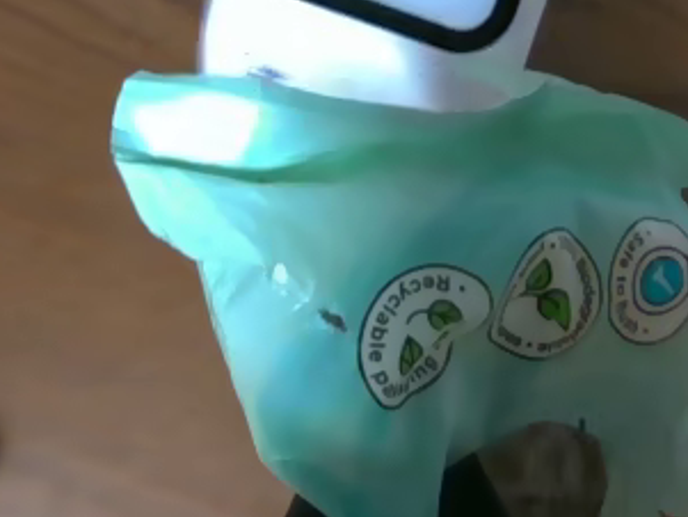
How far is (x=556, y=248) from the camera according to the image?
0.075m

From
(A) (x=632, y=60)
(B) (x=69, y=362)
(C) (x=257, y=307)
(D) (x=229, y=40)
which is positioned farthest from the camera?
(A) (x=632, y=60)

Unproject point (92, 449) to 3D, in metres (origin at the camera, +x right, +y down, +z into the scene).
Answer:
(-0.077, 0.059, 0.234)

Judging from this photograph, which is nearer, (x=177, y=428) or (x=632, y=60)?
(x=177, y=428)

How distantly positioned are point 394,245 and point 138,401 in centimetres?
18.8

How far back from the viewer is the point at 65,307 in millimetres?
240

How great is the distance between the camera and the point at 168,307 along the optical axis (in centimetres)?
24.4

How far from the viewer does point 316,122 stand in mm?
71

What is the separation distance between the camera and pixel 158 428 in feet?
0.780

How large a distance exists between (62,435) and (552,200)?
0.201 metres

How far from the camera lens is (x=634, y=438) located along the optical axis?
86 mm

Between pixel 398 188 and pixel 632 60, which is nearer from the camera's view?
pixel 398 188

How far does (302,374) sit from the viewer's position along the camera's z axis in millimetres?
70

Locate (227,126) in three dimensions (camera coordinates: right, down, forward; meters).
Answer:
(-0.011, -0.013, 0.070)

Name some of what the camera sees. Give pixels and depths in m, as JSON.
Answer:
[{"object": "green packet", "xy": [451, 312], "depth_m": 0.072}]

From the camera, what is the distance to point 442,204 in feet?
0.237

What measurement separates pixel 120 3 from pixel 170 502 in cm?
16.8

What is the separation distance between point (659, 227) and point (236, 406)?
183 mm
